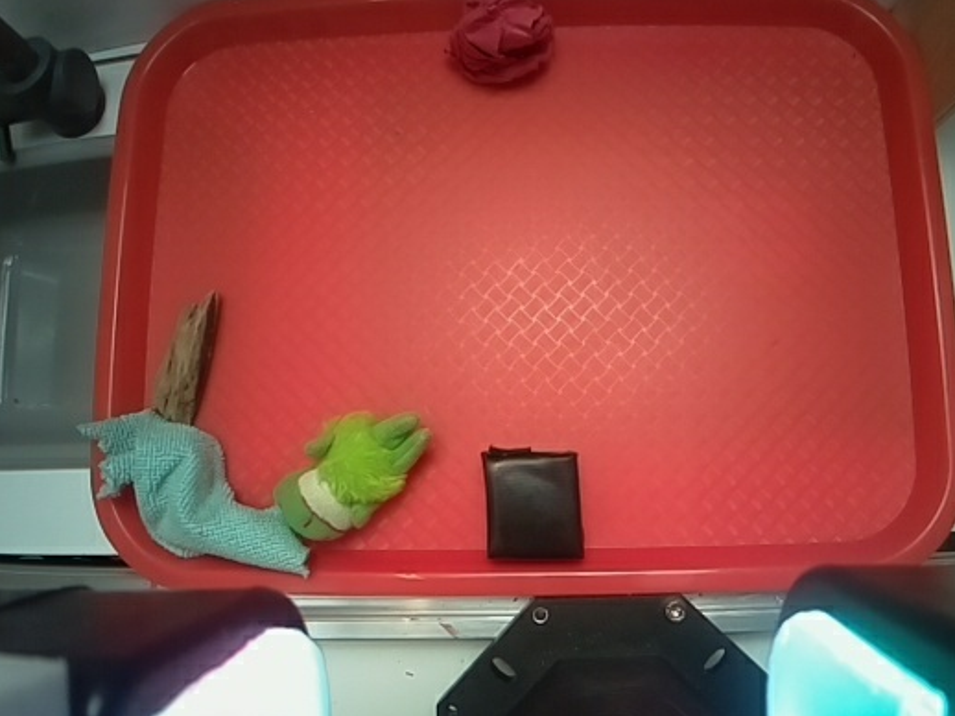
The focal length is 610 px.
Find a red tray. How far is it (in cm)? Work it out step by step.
Location: (699, 233)
Edge pixels: (104, 295), (950, 282)
Span in the image = sqrt((950 - 104)^2 + (295 - 282)^2) = 846 px
Actual span ≈ 41.0 cm
Depth = focal length * actual span / span in the image = 610 * 41.0 / 846 = 29.6 cm
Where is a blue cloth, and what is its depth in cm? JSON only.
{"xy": [185, 482], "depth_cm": 26.0}
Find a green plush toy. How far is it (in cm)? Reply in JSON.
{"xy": [347, 471], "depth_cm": 25.6}
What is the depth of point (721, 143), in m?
0.303
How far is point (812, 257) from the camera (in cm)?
29.6
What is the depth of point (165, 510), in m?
0.262
